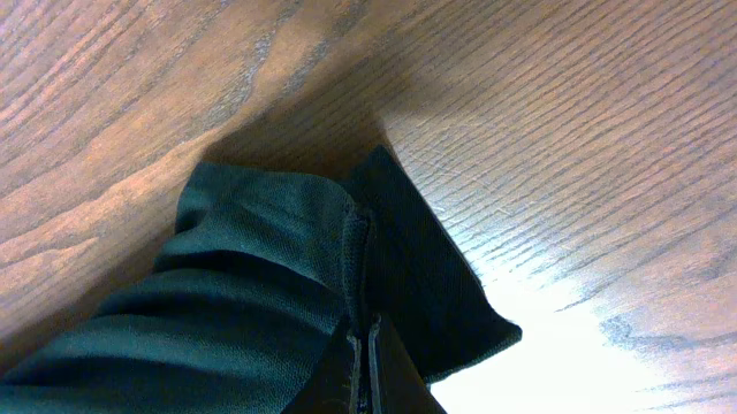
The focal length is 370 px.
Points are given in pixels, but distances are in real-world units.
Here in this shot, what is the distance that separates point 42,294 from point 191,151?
0.157 metres

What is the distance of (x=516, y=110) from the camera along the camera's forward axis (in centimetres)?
17.4

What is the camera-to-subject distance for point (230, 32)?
0.182m

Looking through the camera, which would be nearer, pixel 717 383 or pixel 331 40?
pixel 331 40

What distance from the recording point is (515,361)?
21.2cm

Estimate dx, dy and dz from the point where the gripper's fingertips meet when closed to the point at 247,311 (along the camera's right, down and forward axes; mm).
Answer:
(-60, 19, 96)

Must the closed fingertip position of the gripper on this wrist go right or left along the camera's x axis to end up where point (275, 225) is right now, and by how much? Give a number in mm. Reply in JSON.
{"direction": "left", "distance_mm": 45}

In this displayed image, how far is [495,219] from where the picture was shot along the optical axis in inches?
7.48

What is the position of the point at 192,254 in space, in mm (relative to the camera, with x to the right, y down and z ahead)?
(-94, 27, 203)

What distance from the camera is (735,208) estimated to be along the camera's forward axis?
0.566ft

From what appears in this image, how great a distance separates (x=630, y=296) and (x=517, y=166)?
3.62 inches

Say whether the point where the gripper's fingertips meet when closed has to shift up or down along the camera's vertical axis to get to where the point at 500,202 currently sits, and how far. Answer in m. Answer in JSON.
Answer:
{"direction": "up", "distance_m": 0.036}

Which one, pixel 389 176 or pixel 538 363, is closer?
pixel 389 176

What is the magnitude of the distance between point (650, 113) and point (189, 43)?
0.221 m

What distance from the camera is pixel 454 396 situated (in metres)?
0.224

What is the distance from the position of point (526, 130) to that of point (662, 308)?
119 millimetres

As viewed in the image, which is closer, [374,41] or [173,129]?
[374,41]

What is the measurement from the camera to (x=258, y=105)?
0.624 ft

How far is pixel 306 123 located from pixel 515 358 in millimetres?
174

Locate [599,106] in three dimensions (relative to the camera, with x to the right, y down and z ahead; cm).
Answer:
(10.7, -4.5, 16.9)

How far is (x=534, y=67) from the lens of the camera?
0.550 ft

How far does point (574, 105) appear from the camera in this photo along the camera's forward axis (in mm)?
170

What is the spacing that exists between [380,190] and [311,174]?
38 mm

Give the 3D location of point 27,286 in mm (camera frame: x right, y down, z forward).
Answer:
(-225, 54, 247)

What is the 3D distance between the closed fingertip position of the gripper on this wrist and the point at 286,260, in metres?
0.099
